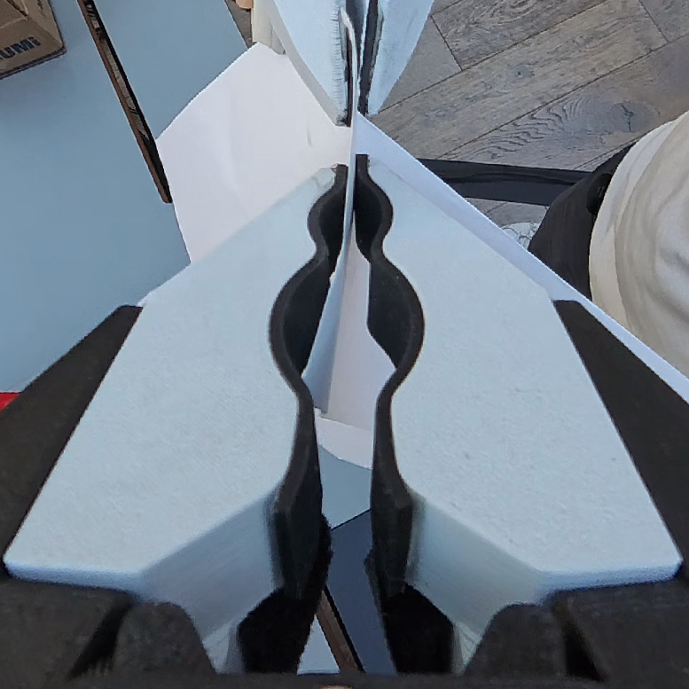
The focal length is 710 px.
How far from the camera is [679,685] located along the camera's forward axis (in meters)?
0.060

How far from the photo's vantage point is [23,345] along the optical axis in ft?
2.871

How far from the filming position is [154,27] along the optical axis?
2.911 feet

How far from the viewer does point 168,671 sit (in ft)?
0.202

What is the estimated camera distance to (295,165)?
180 millimetres

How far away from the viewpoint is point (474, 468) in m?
0.076

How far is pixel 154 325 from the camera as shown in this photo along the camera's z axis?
94 mm

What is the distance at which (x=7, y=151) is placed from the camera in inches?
35.40
